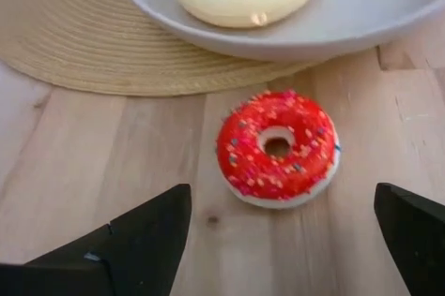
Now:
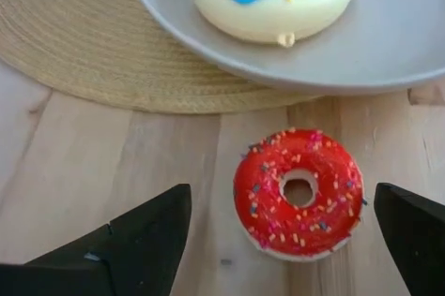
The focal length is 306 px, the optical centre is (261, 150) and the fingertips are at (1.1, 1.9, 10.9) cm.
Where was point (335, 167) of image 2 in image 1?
[307, 118]
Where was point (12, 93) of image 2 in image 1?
[18, 92]
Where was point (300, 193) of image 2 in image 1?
[281, 151]
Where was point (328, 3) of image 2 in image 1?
out of view
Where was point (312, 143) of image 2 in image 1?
[286, 101]
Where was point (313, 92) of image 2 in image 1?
[288, 60]
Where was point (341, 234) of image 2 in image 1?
[316, 176]
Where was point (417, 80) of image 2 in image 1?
[383, 29]
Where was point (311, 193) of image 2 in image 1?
[288, 147]
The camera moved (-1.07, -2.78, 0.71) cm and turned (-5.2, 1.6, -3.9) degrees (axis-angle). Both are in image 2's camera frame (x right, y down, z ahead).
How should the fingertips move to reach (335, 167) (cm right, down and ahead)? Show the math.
Match in image 1: (307, 118)
Lens distortion: small
Without the rotation = (307, 118) rotated by (5.2, -1.6, 3.9) degrees = (302, 93)
Parallax in y = 93 - 167 = -74 px
Pixels from centre = 93 - 150 = -57 px
Depth = (focal length * move down - pixels from centre * move ahead) / parallax = (306 * (-2.78) - (-57) * 0.71) / (-74) = (-850.68 - (-40.47)) / (-74) = -810.21 / (-74) = 10.9 cm
Right of the camera = (x - centre x) * depth / focal length = (335 - 261) * 10.9 / 306 = 2.6 cm
Down from the camera = (y - centre y) * depth / focal length = (167 - 150) * 10.9 / 306 = 0.6 cm
From the fingertips = (right, down, depth) - fingertips = (2.6, 0.6, 10.9) - (1.1, 1.9, 10.9) = (1.5, -1.3, 0.0) cm
Between the fingers? maybe
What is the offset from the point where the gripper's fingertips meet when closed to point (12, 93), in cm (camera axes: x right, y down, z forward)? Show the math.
Match in image 1: (18, 92)
Lens distortion: small
Without the rotation = (18, 92) rotated by (5.2, -1.6, 3.9) degrees = (3, 43)
Parallax in y = 43 - 93 = -50 px
Pixels from centre = 43 - 150 = -107 px
Depth = (focal length * move down - pixels from centre * move ahead) / parallax = (306 * (-2.78) - (-107) * 0.71) / (-50) = (-850.68 - (-75.97)) / (-50) = -774.71 / (-50) = 15.5 cm
Right of the camera: about -12.8 cm
Down from the camera: about -2.9 cm
From the fingertips = (right, down, depth) - fingertips = (-12.8, -2.9, 15.5) - (1.1, 1.9, 10.9) = (-13.9, -4.8, 4.6) cm
Between the fingers? no
